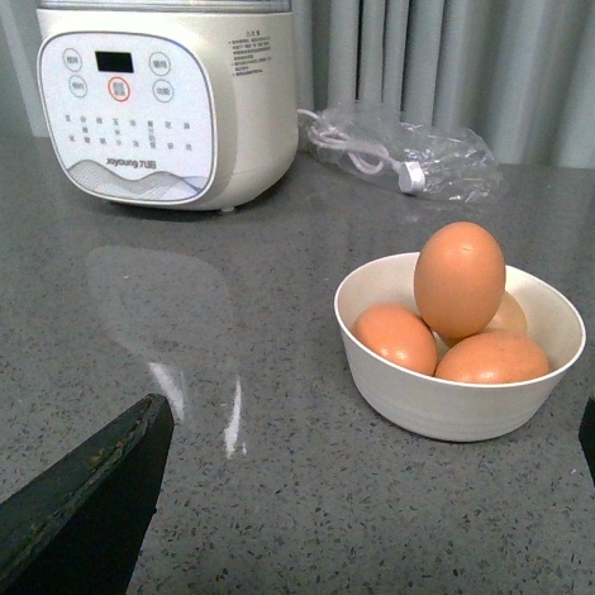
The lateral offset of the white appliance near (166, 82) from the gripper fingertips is 0.13 m to the left.
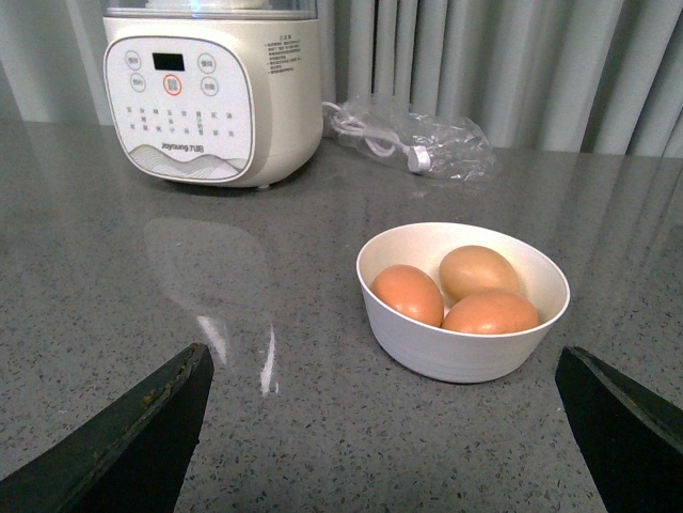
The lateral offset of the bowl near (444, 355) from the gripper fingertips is 0.04 m to the right.
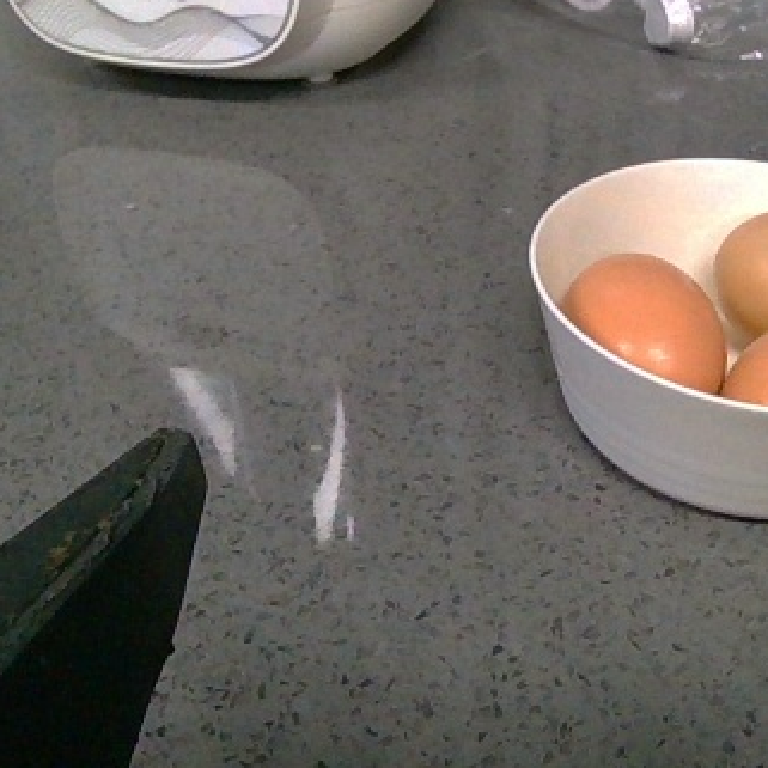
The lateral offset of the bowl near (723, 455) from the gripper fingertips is 0.04 m to the right.
